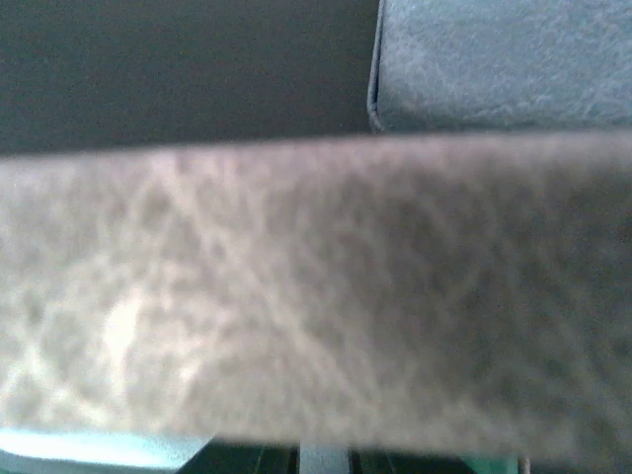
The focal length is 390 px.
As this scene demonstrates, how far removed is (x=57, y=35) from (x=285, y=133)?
0.266 ft

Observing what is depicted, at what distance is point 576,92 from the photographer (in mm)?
63

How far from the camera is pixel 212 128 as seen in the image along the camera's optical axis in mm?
109

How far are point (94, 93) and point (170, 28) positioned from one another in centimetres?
3.0

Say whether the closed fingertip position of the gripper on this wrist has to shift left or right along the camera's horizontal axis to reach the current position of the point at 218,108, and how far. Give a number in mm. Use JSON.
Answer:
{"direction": "left", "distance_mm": 29}

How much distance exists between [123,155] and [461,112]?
9.3cm

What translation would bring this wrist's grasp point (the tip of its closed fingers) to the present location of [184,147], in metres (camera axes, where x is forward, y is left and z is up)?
(0.014, 0.039, 0.059)

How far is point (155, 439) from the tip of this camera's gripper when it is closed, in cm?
5.0

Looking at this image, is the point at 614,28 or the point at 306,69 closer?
the point at 614,28

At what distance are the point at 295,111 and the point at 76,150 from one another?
0.068 metres

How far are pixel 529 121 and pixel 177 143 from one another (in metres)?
0.088

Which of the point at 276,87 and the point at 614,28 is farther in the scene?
the point at 276,87

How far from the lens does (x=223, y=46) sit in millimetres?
110

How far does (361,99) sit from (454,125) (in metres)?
0.039

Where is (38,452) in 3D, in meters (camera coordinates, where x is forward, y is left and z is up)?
(0.106, 0.076, -0.060)

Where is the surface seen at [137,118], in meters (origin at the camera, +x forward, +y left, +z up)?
(0.113, 0.051, 0.035)

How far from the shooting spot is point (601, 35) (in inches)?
2.47

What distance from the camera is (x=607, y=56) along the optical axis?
6.2 cm

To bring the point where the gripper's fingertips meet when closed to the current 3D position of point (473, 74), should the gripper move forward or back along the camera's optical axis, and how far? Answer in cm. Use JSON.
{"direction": "back", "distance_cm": 3.0}

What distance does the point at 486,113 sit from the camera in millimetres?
66

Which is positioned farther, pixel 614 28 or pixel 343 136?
pixel 343 136

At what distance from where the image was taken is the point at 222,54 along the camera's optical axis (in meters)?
0.110

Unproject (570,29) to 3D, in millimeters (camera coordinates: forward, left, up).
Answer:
(63, -43, 35)

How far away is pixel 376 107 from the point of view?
82mm

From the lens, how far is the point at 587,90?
0.206 feet
